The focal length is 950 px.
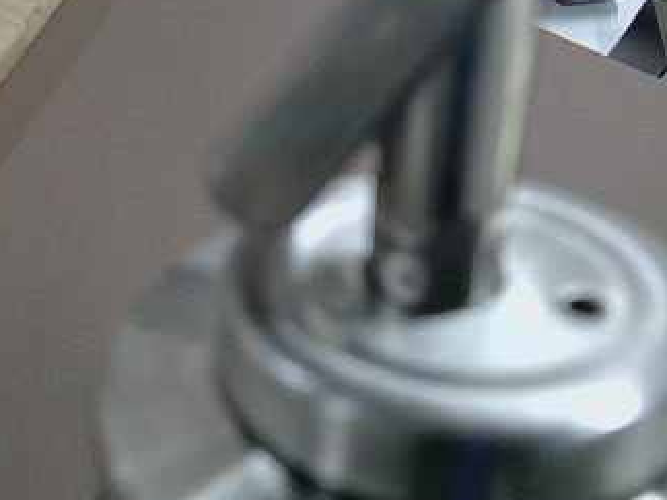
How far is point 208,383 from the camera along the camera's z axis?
0.400 feet

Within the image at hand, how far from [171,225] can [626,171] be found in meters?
0.24

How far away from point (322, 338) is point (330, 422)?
0.01 meters

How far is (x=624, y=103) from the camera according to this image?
52.8 cm

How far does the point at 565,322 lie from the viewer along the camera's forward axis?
0.12 meters

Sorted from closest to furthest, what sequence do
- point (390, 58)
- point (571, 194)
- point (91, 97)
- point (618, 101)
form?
point (390, 58) < point (91, 97) < point (571, 194) < point (618, 101)

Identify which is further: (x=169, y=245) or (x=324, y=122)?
(x=169, y=245)

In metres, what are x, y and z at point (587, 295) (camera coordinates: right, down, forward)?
(0.033, 0.006, 0.125)

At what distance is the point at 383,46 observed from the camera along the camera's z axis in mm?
97

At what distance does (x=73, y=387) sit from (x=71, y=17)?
19.5 cm

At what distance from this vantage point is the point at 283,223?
0.11m

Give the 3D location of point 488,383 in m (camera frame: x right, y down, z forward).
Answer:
(0.018, 0.015, 0.109)

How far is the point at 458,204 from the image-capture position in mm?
112

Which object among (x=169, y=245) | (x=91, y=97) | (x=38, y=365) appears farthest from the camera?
(x=91, y=97)

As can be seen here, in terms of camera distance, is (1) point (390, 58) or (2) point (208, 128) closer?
(1) point (390, 58)

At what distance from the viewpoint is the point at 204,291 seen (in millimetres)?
135

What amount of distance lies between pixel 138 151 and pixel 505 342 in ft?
0.99

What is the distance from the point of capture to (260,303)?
0.12 metres

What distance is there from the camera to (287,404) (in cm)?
11.1

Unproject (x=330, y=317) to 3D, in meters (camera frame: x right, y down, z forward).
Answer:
(0.000, 0.008, 0.117)

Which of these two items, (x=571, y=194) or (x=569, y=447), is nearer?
(x=569, y=447)

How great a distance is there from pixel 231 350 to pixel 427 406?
0.03m
